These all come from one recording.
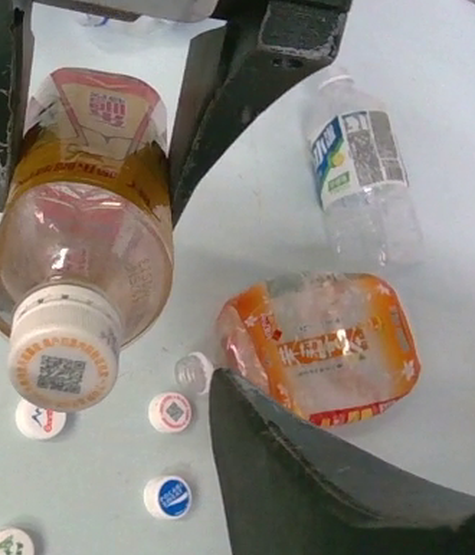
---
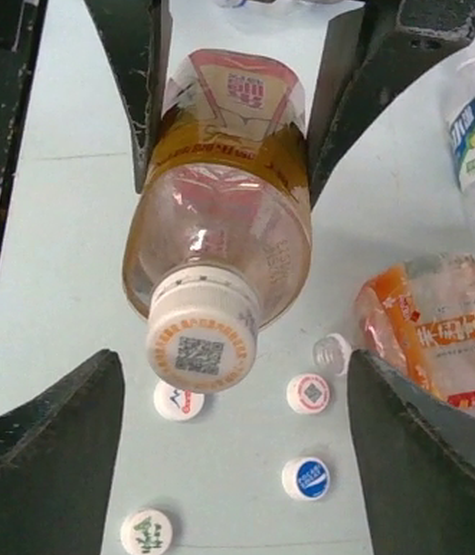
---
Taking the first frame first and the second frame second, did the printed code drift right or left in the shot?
right
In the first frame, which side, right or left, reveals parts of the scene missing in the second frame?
right
